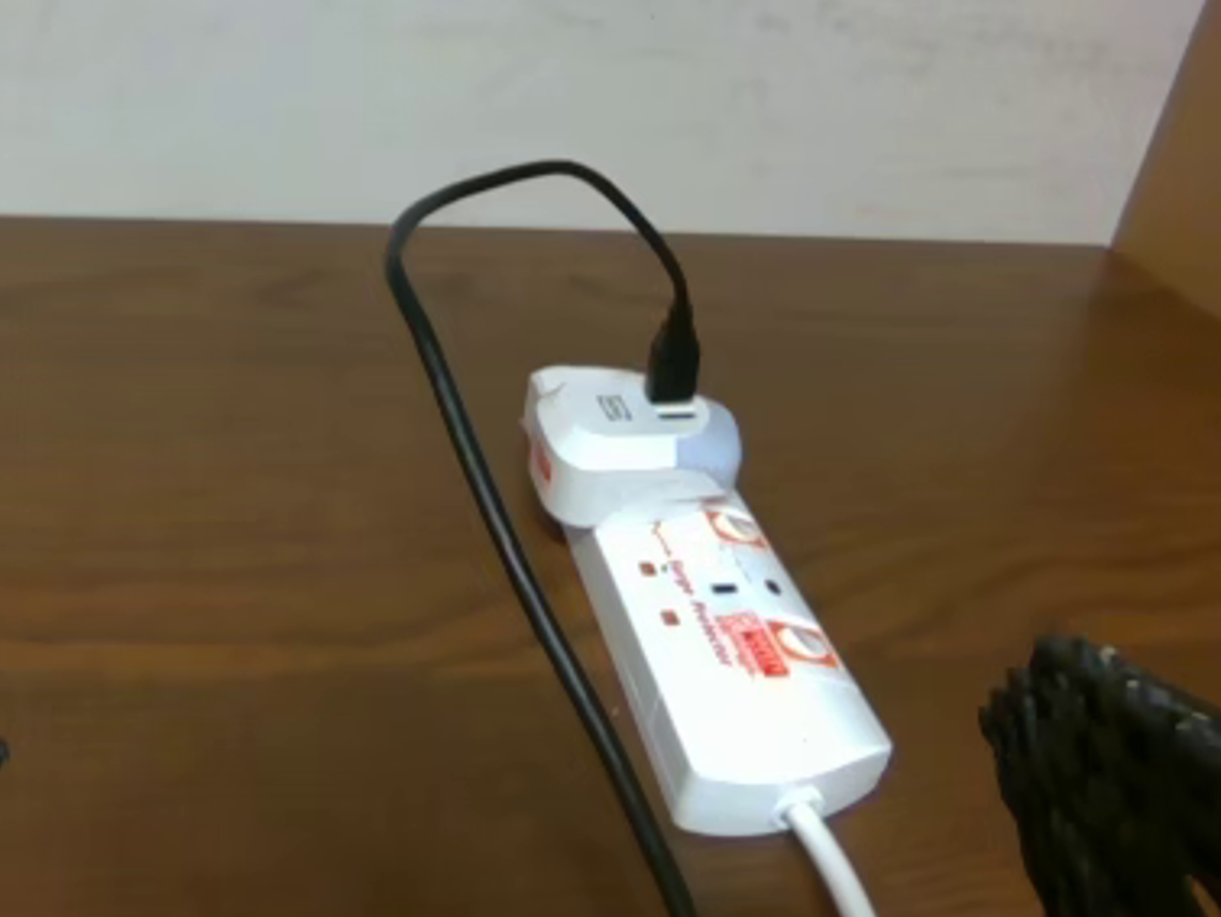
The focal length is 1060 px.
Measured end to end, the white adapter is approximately 16 centimeters.
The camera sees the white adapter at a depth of 28 centimeters.
